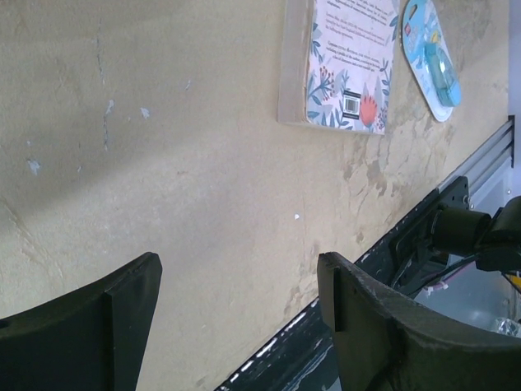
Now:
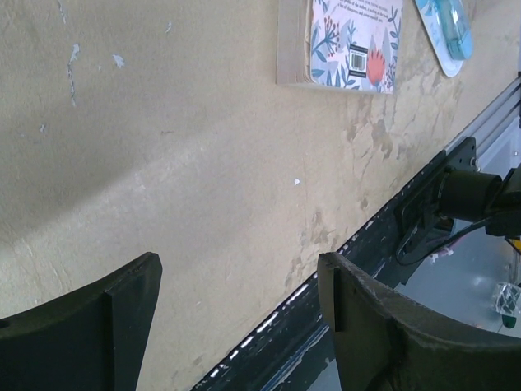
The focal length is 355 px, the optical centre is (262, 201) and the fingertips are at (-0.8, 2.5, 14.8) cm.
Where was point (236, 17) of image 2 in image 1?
[244, 70]
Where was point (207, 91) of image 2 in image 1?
[218, 136]
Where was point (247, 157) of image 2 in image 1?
[251, 194]
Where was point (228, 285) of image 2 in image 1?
[231, 310]
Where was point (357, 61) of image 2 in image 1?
[351, 105]
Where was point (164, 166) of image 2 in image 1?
[178, 202]
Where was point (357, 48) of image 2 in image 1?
[351, 94]
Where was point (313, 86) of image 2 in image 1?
[310, 126]
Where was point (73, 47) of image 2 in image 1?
[109, 102]
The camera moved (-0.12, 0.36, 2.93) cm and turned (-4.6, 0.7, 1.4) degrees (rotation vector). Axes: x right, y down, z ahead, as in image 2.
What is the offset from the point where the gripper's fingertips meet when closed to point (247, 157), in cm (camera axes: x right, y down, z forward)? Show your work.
Same point in image 1: (251, 194)
Lens distortion: small
Corrected for the turn = (251, 194) rotated by (4.6, -0.7, -1.4) degrees = (246, 166)
Shift in y = 166 - 157 = 9 px, too small to triangulate
Depth by eye ≈ 26.1 cm
Right of the camera = (x - centre x) · depth / focal length = (247 - 262) · 26.1 / 355 = -1.1 cm
Down from the camera = (y - centre y) · depth / focal length = (157 - 201) · 26.1 / 355 = -3.2 cm
From the fingertips = (right, down, depth) - fingertips = (-1.1, -3.2, 26.1) - (-0.8, 2.5, 14.8) = (-0.3, -5.7, 11.3) cm
Would the fingertips close on that exact spot? no
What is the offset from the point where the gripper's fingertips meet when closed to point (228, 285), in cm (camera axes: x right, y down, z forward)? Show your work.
Same point in image 1: (231, 310)
Lens distortion: small
Corrected for the turn = (231, 310) rotated by (4.6, -0.7, -1.4) degrees = (230, 280)
Shift in y = 280 - 285 = -5 px, too small to triangulate
Depth by eye ≈ 27.4 cm
Right of the camera = (x - centre x) · depth / focal length = (228 - 262) · 27.4 / 355 = -2.6 cm
Down from the camera = (y - centre y) · depth / focal length = (285 - 201) · 27.4 / 355 = 6.5 cm
From the fingertips = (right, down, depth) - fingertips = (-2.6, 6.5, 27.4) - (-0.8, 2.5, 14.8) = (-1.8, 4.0, 12.6) cm
Would the fingertips close on that exact spot? no
